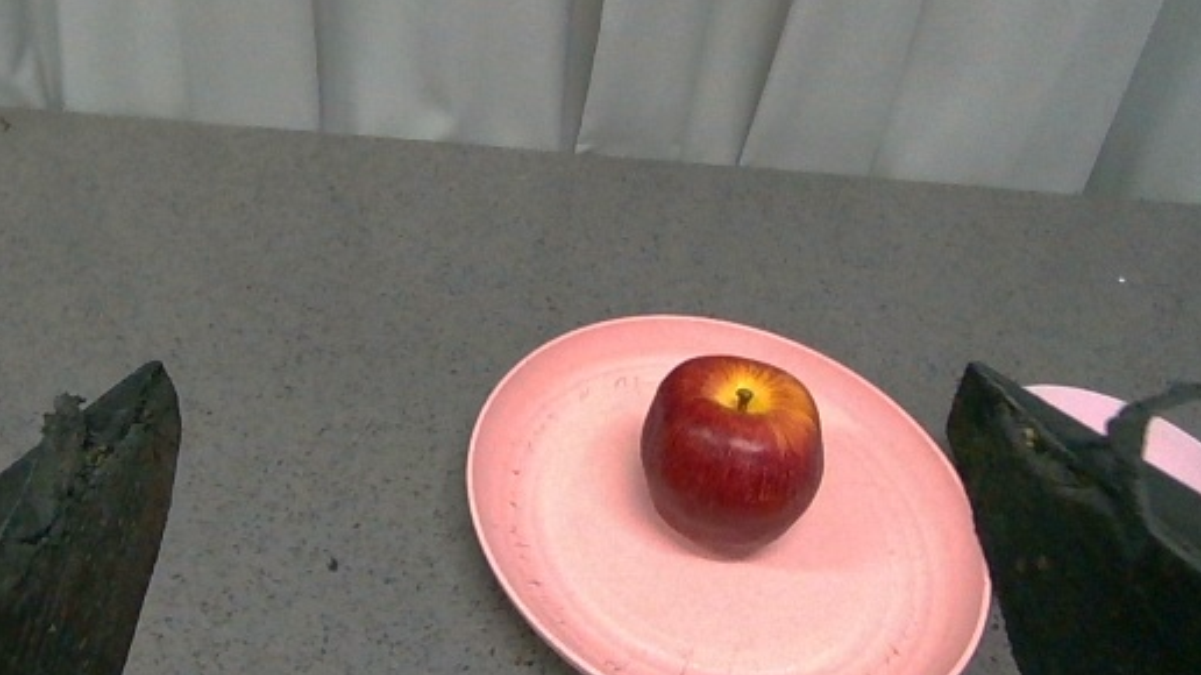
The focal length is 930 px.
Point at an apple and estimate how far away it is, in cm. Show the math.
Position in the image: (732, 431)
Edges: (732, 357), (732, 555)
Span in pixels = 555 − 357 = 198 px
Physical span ≈ 8.4 cm
Depth = focal length × physical span / span in pixels = 930 × 8.4 / 198 = 39.5 cm
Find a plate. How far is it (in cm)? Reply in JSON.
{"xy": [820, 638], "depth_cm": 38.1}
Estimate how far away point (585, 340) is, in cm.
49.5
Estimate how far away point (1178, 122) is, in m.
0.690
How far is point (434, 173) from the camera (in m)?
0.686
